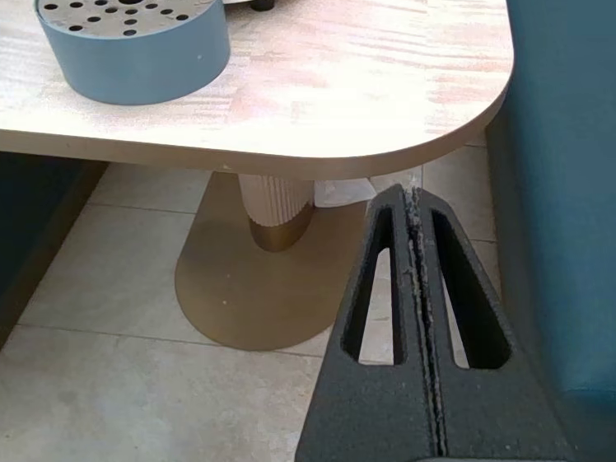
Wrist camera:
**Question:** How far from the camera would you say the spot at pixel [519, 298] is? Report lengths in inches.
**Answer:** 29.6 inches

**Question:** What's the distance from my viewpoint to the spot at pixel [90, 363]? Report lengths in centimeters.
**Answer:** 106.3 centimeters

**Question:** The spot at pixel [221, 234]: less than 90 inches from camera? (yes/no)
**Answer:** Yes

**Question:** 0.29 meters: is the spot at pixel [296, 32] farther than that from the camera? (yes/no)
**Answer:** Yes

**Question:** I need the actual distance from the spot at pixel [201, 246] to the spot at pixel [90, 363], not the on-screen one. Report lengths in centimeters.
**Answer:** 33.5 centimeters

